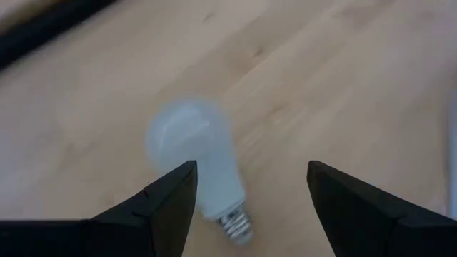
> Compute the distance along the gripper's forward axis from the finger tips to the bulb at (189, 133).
3.3 inches
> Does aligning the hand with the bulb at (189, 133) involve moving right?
no
